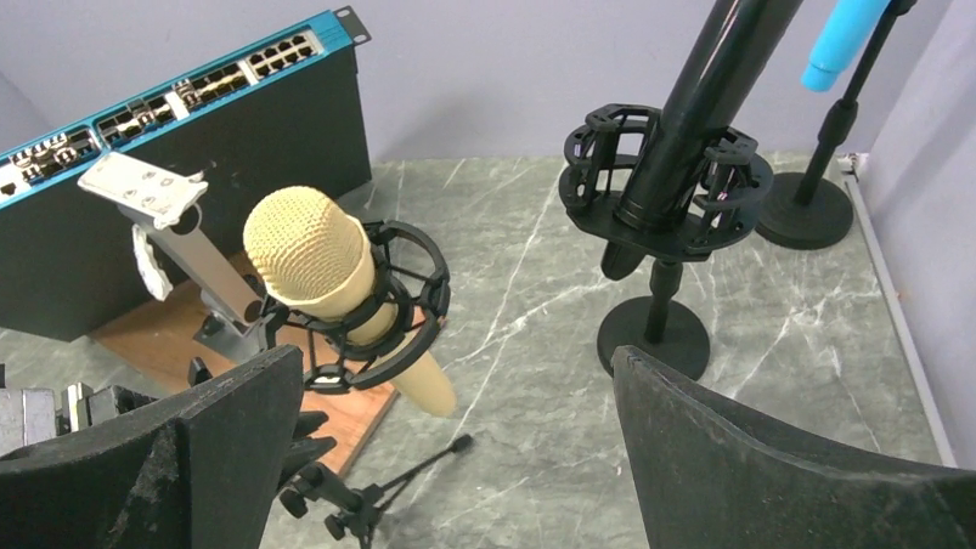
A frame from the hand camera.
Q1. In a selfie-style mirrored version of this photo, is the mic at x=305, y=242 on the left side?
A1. no

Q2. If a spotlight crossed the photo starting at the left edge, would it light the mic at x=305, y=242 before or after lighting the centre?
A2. before

